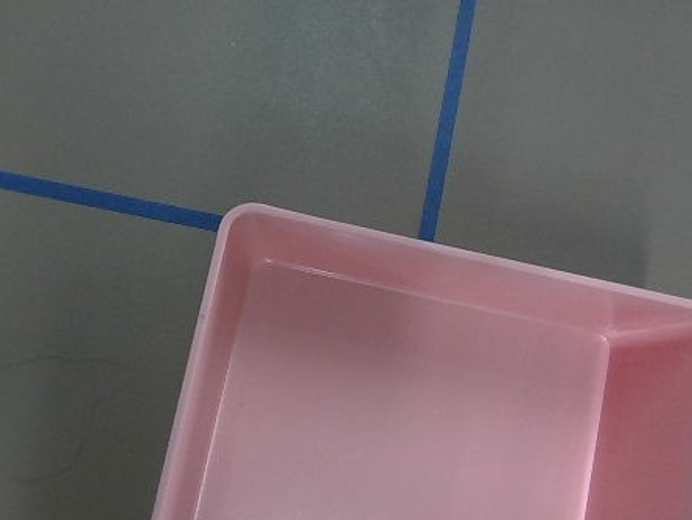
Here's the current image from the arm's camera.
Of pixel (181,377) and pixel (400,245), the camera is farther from pixel (181,377).
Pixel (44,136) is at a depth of 16.7 in.
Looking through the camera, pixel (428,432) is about 16.5 in away.
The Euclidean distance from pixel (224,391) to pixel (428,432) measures 4.8 in.
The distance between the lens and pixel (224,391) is 16.2 in.
